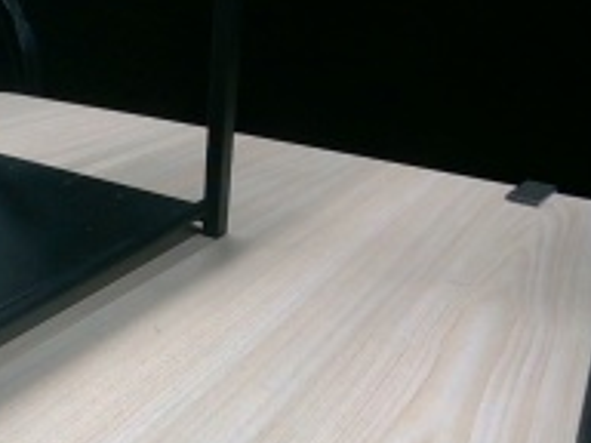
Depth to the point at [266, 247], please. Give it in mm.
It's 362 millimeters away.
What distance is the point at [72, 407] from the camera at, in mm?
214 millimeters.
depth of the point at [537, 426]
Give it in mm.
It's about 232 millimeters away.
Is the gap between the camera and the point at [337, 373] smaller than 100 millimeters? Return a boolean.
False
